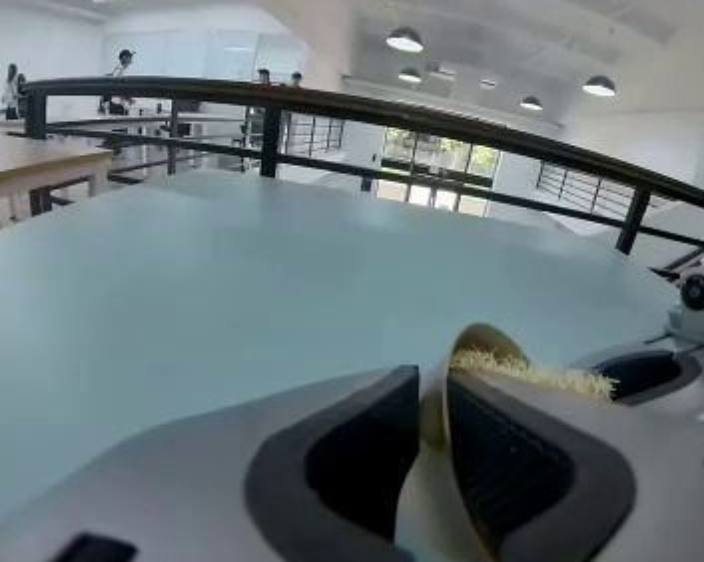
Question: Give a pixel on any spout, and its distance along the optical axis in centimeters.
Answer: I can't find the spout in this picture.

